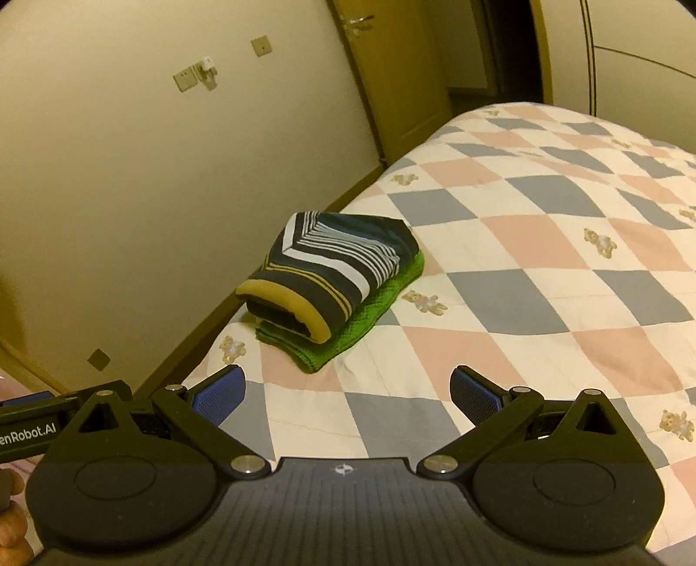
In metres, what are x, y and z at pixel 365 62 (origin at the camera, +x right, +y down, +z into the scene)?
(0.106, -1.259, 1.451)

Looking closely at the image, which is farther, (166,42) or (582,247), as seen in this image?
(166,42)

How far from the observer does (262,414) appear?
0.461m

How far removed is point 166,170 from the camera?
3.676 feet

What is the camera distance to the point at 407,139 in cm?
190.5

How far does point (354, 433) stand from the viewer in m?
0.416

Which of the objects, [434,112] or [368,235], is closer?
[368,235]

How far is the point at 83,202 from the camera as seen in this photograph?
912 millimetres

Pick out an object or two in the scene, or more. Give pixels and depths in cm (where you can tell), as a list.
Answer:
- mustard band (296, 300)
- folded green garment (348, 335): 50.1 cm

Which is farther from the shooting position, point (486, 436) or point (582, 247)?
point (582, 247)

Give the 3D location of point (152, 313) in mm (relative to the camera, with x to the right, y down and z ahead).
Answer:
(-869, 84, 1291)

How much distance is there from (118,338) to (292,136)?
4.141 ft

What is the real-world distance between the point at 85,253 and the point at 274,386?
3.560ft

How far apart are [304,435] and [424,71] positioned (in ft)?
7.239

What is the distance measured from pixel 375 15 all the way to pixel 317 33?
0.377 m

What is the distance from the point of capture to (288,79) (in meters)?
1.309

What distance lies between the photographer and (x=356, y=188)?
1.904 meters

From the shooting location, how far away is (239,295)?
56.3cm
